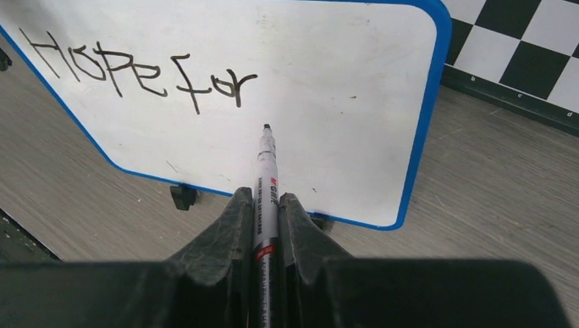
What's the depth of the white marker @ x=266, y=170 in this frame? 15.0 cm
What's the camera depth reading for pixel x=424, y=154? 32.4 cm
Find the distance between pixel x=205, y=80 and the camera. 23.4 cm
From the camera, how far is pixel x=336, y=214? 32.1 cm
Find the depth of pixel x=422, y=26. 16.2 cm
Looking at this photo, would you say pixel x=233, y=119 is nearer to the camera than pixel x=80, y=203? Yes or no? Yes
